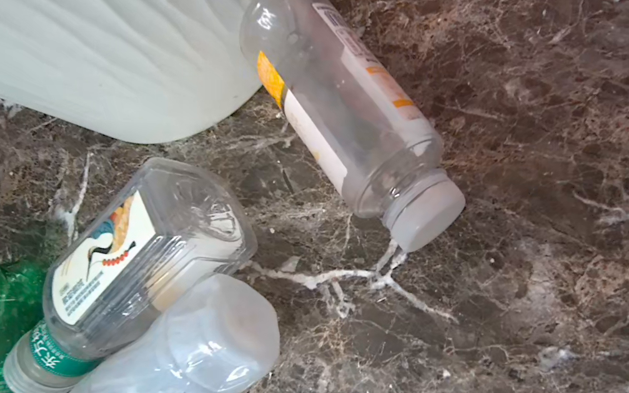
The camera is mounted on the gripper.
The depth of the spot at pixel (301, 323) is 0.250 m.
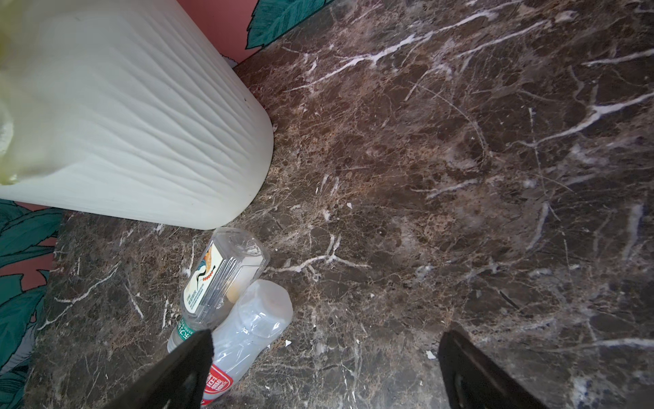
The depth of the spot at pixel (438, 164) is 0.241 m.
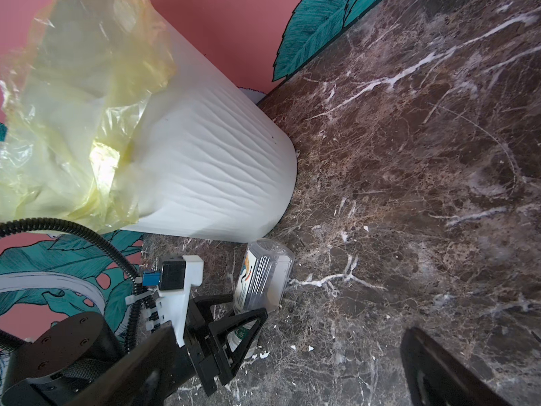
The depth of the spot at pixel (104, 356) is 0.207 m.
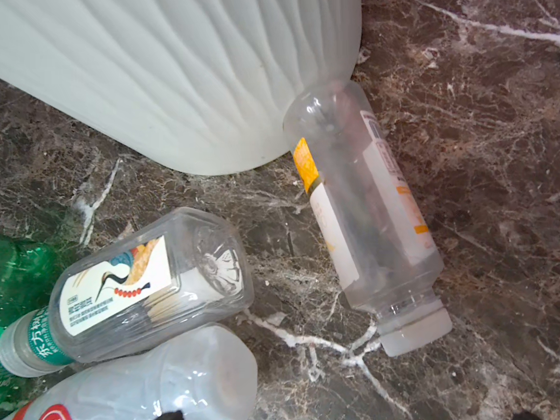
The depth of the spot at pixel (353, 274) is 0.163 m.
